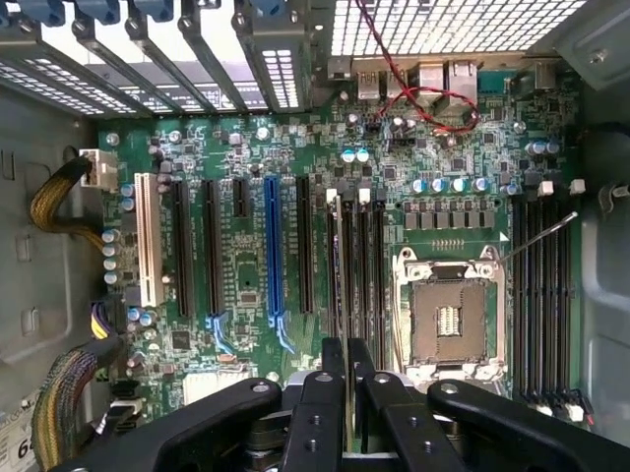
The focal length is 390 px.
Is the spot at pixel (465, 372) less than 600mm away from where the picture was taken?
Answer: yes
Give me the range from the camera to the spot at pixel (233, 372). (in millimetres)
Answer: 264
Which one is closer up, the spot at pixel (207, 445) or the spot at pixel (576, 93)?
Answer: spot at pixel (207, 445)
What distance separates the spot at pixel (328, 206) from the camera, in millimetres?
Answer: 250
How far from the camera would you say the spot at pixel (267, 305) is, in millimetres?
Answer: 264
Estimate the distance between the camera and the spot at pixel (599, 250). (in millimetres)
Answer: 250
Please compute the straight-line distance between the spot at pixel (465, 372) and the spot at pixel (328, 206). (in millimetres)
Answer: 146
